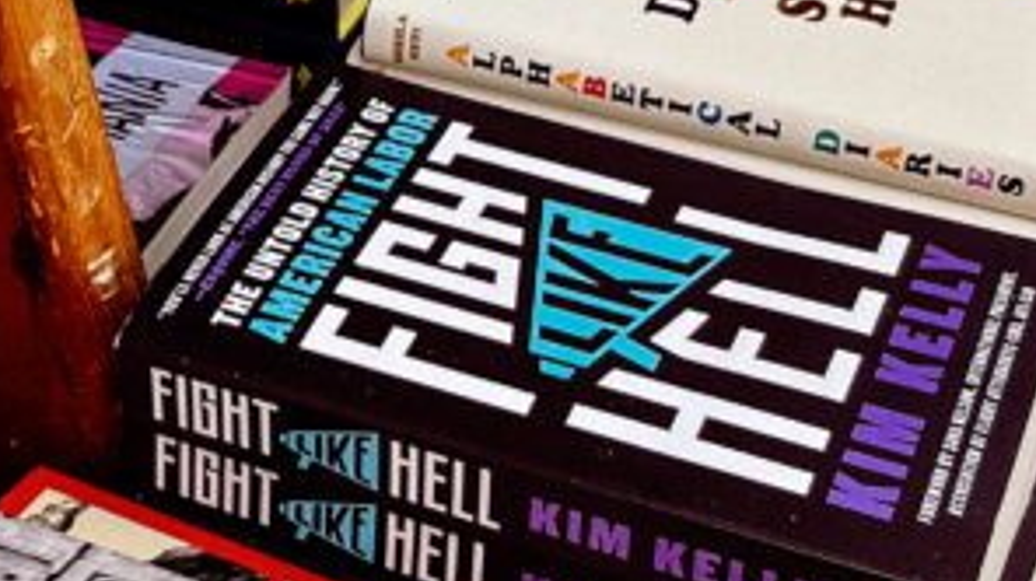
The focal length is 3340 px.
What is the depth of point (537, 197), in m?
0.84
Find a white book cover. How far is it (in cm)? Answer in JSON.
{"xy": [796, 5], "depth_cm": 90.6}
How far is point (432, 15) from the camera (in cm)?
90.8
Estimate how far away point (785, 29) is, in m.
0.90
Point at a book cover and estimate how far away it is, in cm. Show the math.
Position in the image: (603, 386)
Edge pixels: (138, 323), (1034, 446)
Size in pixels = sqrt((1034 - 138)^2 + (446 - 323)^2) = 904 px
Real size ≈ 21.1 cm
Depth = focal length * real size / size in pixels = 3340 * 21.1 / 904 = 78.0 cm
